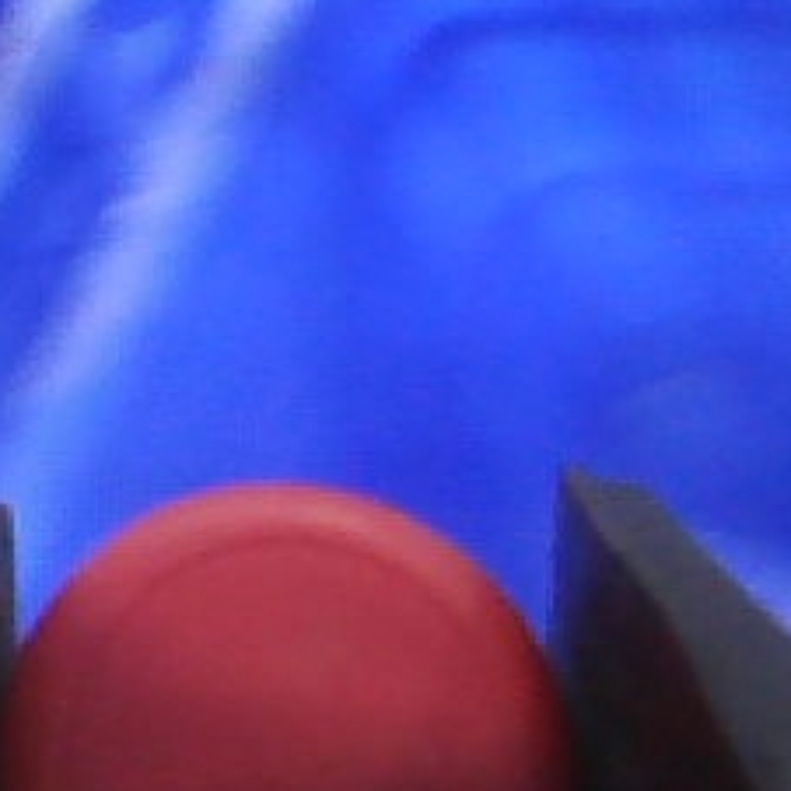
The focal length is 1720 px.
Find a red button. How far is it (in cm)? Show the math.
Pixel: (288, 754)
Opposite edges: (1, 759), (568, 759)
Size in the image = 568 - 1 = 567 px
Real size ≈ 3.5 cm
Depth = focal length · real size / size in the image = 1720 · 3.5 / 567 = 10.6 cm
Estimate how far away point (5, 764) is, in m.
0.102
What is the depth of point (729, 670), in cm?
8.8
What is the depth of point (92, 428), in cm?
26.8
